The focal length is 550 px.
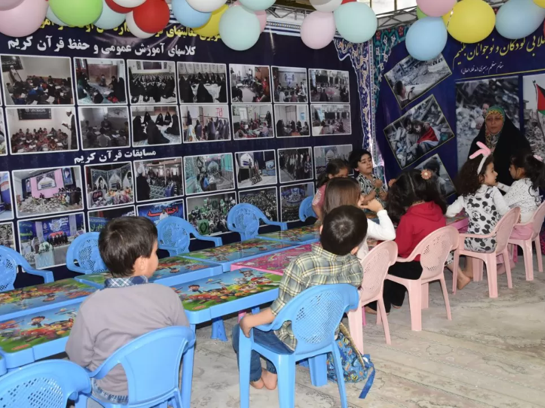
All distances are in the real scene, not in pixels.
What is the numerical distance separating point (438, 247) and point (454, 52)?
380 cm

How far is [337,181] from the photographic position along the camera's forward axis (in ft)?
11.2

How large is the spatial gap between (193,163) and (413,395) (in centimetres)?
366

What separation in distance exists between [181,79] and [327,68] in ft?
7.71

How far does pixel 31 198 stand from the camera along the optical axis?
15.9ft

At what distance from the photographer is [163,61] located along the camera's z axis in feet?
18.5

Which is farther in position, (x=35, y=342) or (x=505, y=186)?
(x=505, y=186)

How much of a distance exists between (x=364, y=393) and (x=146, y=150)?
3.47m

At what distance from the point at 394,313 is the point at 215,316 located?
2250 mm

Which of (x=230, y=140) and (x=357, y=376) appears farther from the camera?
(x=230, y=140)

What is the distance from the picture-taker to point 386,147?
7.88 m

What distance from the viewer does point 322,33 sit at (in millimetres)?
5337

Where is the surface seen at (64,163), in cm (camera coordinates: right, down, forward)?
(-192, -38, 502)

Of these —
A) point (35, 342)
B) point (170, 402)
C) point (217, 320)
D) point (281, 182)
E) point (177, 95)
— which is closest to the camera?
point (35, 342)

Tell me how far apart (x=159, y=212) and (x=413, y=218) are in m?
2.70

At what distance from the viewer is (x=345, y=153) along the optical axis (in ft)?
25.1

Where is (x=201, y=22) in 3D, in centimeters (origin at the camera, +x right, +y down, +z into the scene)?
(-62, -158, 478)

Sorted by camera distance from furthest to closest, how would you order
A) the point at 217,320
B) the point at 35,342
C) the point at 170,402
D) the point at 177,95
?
the point at 177,95, the point at 217,320, the point at 170,402, the point at 35,342

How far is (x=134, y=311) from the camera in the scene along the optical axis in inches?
85.9

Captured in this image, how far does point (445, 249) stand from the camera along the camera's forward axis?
415cm

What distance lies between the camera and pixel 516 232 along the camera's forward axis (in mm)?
5345

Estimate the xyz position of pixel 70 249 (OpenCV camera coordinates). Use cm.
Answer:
(-154, 35, 415)

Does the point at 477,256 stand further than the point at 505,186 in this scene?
No
